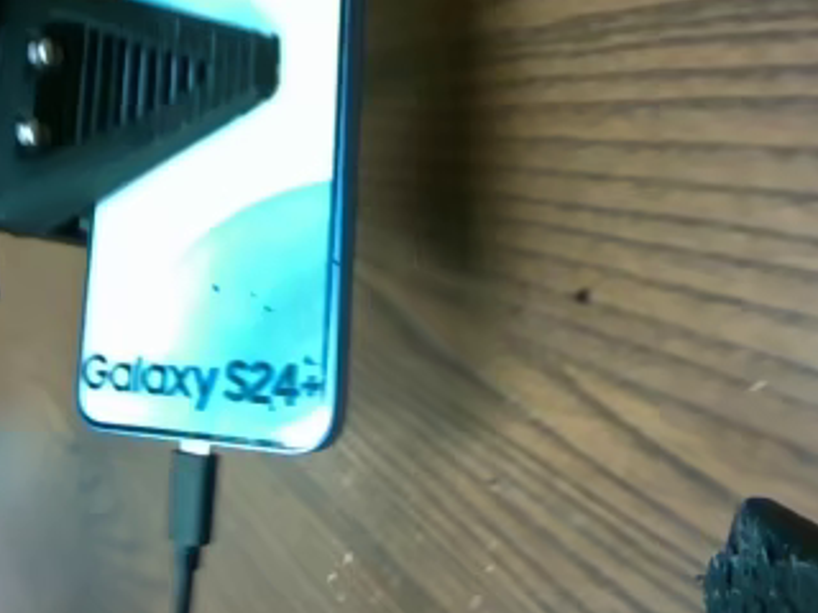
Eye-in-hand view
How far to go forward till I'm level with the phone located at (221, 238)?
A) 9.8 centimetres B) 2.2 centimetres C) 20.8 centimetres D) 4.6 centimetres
A
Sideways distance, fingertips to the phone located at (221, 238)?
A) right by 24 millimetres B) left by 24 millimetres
B
